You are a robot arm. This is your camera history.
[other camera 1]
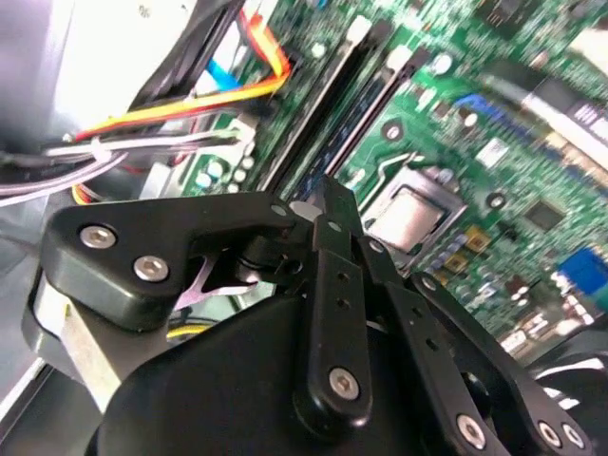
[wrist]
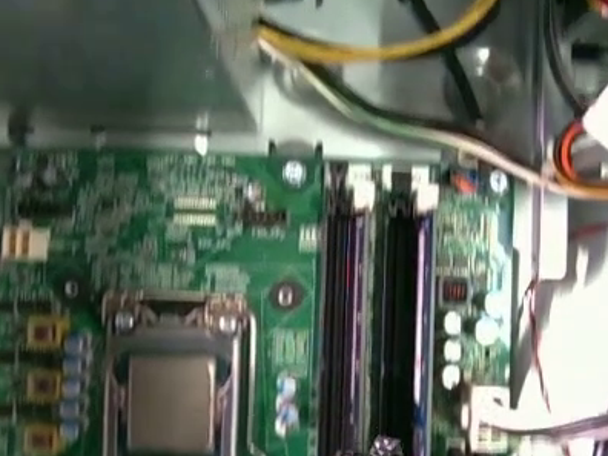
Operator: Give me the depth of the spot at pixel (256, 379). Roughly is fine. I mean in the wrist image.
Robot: 21 cm
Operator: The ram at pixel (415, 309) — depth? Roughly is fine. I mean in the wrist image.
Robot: 20 cm
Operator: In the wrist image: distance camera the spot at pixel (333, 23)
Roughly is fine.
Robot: 23 cm
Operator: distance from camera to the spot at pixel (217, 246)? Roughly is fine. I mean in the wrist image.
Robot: 22 cm
